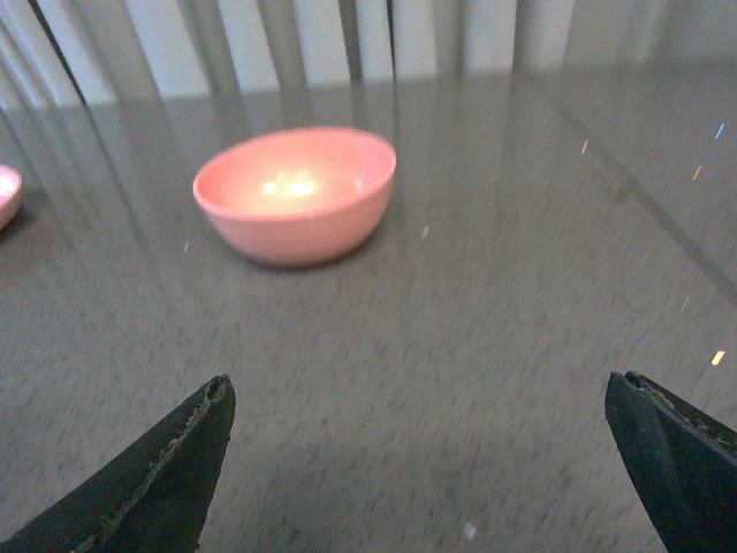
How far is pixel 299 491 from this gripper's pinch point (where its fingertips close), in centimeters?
11.7

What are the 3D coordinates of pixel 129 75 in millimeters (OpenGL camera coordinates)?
(-372, 320, -704)

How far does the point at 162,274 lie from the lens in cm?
32.4

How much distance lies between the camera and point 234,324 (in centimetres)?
27.7

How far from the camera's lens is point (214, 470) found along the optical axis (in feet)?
0.298

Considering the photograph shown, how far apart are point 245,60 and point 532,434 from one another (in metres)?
0.662

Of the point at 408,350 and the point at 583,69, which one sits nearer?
the point at 408,350

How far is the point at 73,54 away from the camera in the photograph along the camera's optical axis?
666 millimetres

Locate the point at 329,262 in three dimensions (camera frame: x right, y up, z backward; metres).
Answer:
(-0.027, 0.014, -0.320)

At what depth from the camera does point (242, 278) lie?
31.3 cm

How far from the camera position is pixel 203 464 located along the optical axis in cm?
8.5

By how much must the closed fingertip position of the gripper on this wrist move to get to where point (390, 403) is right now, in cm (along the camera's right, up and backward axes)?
(0.3, -3.7, -12.2)

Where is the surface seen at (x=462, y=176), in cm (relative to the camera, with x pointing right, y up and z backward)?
(8.3, 9.3, -40.6)

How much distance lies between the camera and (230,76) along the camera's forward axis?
0.700m

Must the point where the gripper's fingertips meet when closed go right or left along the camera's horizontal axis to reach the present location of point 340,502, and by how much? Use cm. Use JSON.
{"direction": "left", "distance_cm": 2.0}

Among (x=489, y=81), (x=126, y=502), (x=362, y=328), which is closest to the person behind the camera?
(x=126, y=502)

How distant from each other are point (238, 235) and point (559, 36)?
2.009ft

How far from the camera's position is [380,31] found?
647 millimetres

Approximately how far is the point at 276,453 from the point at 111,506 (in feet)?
0.493

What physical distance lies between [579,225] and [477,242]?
0.254 feet

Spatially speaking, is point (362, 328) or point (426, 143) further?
point (426, 143)

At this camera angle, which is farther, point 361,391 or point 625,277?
point 625,277

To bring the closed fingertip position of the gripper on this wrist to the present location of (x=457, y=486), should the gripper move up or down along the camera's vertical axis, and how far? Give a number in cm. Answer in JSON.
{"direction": "down", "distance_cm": 6.1}

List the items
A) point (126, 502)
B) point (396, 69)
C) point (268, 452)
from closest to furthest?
point (126, 502) → point (268, 452) → point (396, 69)

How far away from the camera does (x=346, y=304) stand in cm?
28.2

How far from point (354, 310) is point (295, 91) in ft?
1.599

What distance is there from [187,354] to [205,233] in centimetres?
13.4
